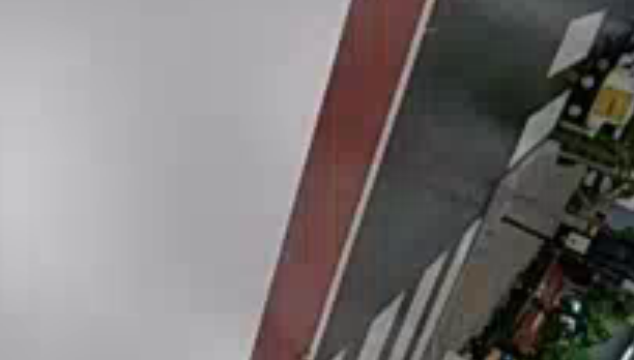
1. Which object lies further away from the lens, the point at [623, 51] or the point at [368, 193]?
the point at [623, 51]
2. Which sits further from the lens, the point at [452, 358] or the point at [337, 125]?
the point at [452, 358]
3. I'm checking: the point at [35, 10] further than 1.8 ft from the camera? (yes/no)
no
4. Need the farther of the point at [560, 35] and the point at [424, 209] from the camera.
the point at [560, 35]
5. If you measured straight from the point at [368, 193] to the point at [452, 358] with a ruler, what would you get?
17.5 ft
